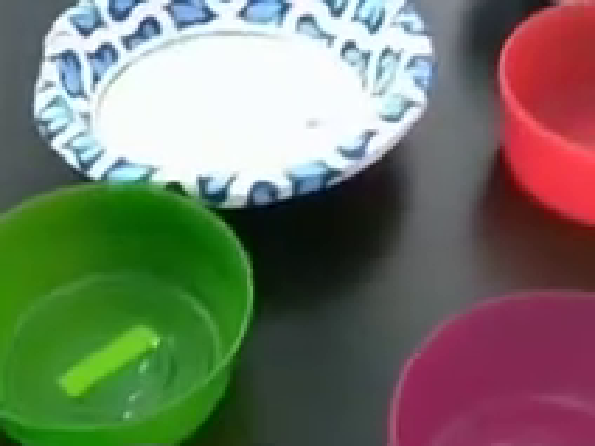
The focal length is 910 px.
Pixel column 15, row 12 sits 0.546m from the camera.
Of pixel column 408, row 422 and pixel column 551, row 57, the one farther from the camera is pixel column 551, row 57.
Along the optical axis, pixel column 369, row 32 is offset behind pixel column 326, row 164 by 0.089m.
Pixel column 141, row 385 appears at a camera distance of 0.358m.
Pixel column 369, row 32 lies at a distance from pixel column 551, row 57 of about 0.086m.
